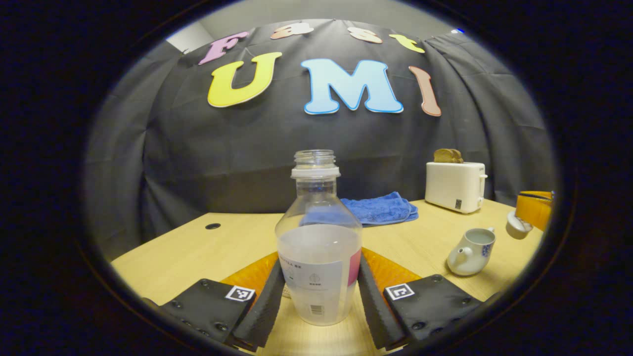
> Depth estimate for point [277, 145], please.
473 millimetres
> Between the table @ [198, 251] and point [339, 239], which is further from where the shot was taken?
the table @ [198, 251]
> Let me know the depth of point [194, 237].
328 millimetres
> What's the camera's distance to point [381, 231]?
327 millimetres
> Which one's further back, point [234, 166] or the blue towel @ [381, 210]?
point [234, 166]
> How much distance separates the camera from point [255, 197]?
511 millimetres
